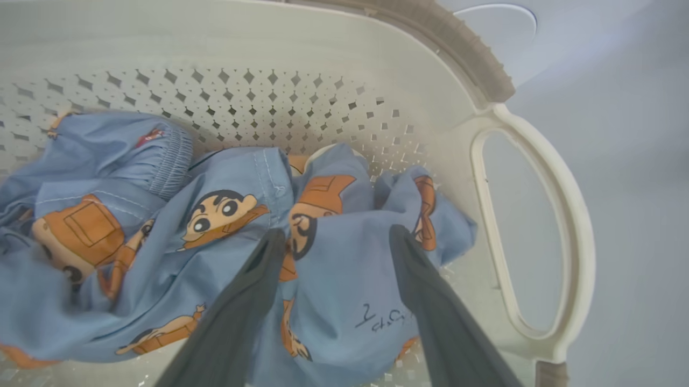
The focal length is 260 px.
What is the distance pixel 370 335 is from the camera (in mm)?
105

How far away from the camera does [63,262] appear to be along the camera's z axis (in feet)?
0.37

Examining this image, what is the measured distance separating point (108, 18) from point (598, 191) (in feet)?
1.54

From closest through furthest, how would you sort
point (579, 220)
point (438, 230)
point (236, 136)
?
1. point (579, 220)
2. point (438, 230)
3. point (236, 136)

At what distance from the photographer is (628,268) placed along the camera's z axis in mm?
304

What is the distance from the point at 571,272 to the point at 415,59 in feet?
0.36

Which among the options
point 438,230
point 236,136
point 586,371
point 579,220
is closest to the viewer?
point 579,220

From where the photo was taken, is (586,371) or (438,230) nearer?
(438,230)

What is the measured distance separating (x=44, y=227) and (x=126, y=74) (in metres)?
0.08

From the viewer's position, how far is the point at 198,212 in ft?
0.44

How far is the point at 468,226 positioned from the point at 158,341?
181 mm

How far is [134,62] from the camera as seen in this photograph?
114mm

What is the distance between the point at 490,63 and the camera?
10.7cm

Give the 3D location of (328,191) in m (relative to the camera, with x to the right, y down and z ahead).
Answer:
(-0.006, 0.002, 0.106)

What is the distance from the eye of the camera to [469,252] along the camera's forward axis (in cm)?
13.4

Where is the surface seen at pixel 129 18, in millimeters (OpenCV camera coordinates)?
(-82, -65, 97)

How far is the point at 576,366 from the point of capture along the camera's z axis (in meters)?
0.25

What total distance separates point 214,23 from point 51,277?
0.407ft

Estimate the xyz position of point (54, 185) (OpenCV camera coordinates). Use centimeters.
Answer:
(-14.0, -0.1, 12.2)

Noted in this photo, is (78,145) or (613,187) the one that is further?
(613,187)

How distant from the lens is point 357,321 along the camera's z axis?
0.327ft

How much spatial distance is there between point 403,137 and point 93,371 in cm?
23.8

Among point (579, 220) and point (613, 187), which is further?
point (613, 187)
